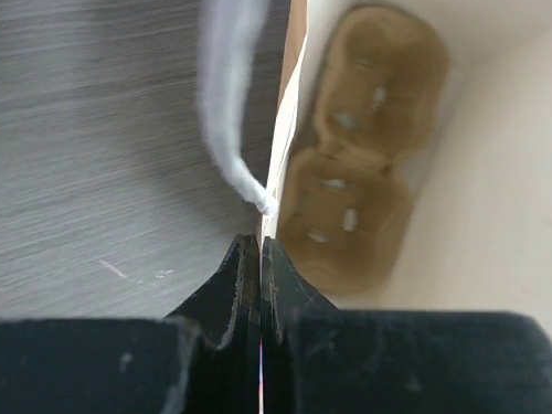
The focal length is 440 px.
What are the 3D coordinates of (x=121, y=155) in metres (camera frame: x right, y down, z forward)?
(-0.108, -0.037, 0.301)

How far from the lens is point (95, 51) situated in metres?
0.276

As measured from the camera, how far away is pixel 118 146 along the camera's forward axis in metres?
0.299

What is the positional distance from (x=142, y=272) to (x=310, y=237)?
0.131m

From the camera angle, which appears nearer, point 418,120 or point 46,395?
point 46,395

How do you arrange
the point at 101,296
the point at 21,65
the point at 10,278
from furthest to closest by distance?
the point at 101,296
the point at 10,278
the point at 21,65

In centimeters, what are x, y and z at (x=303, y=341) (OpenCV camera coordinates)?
(0.2, 1.1, 3.6)

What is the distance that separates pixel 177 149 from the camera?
0.319 m

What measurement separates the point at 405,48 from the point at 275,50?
0.100 m

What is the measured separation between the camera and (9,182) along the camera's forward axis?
27.3 cm

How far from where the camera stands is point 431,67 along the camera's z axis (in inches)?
11.26

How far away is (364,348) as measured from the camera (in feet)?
0.110

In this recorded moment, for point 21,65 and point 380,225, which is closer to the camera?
point 21,65

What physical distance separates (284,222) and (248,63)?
124 millimetres

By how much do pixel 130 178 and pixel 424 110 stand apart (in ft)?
0.693

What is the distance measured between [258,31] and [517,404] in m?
0.328

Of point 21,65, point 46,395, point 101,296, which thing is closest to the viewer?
point 46,395

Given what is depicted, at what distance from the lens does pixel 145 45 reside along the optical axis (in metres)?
0.289

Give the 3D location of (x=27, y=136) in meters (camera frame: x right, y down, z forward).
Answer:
(-0.159, -0.045, 0.271)

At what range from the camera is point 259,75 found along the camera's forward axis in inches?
13.12

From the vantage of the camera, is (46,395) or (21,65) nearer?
(46,395)

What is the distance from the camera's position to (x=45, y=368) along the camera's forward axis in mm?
32

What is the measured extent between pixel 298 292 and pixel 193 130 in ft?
0.813
